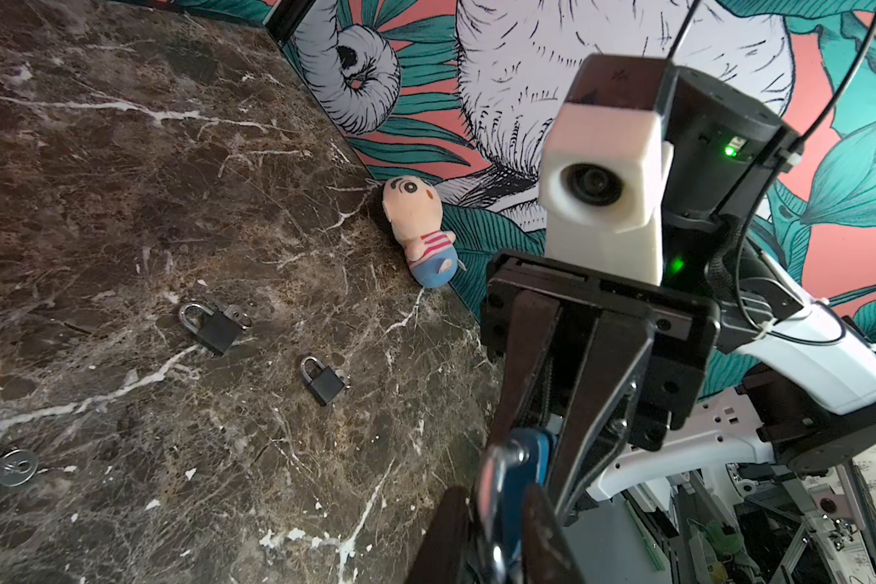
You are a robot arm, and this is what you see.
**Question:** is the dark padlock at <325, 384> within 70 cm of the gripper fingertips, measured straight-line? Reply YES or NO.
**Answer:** YES

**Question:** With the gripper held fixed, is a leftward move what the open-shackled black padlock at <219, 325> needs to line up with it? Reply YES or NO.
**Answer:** NO

